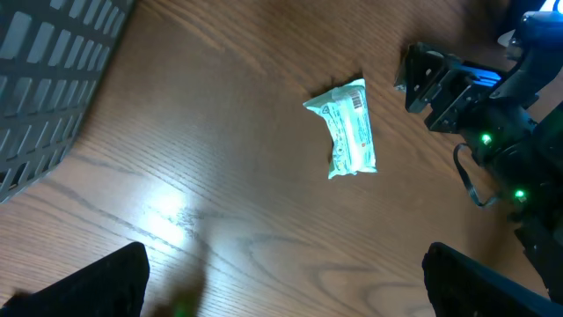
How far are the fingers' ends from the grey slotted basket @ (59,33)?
21.4 centimeters.
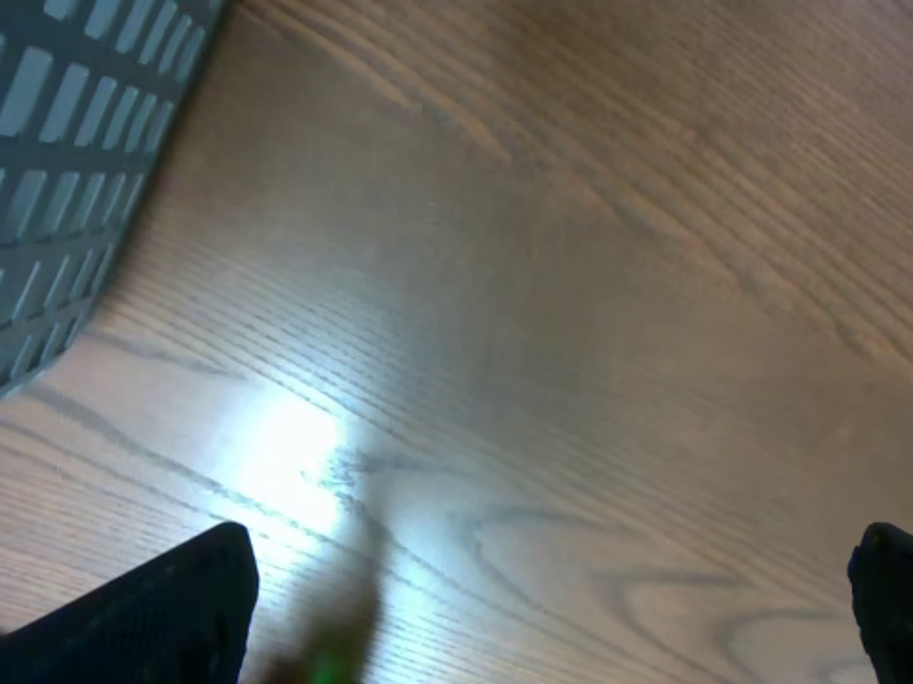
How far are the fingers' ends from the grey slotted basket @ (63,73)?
21.4 centimeters.
